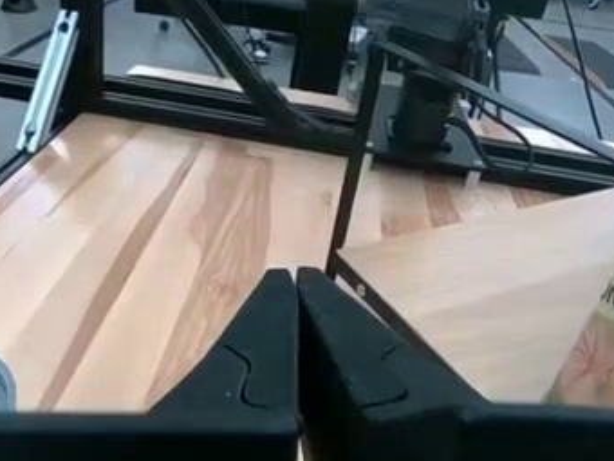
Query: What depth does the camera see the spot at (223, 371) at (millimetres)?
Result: 67
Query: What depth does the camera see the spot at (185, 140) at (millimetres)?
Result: 596
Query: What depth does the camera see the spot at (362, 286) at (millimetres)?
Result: 368
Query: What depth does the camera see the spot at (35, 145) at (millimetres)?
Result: 523
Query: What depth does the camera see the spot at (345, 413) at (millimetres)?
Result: 70
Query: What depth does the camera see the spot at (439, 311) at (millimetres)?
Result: 355
